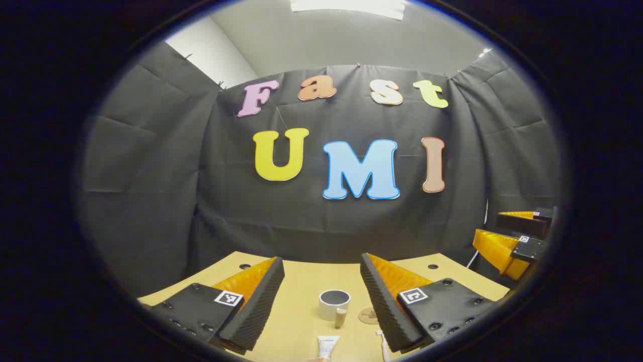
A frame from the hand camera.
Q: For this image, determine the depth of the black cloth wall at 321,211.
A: 31.8 inches or so.
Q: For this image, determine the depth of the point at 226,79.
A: 47.7 inches or so.
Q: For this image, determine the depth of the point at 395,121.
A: 32.0 inches or so.
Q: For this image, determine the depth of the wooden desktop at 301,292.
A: 18.4 inches or so.
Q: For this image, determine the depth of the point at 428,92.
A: 29.8 inches or so.
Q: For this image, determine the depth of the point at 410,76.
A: 31.1 inches or so.
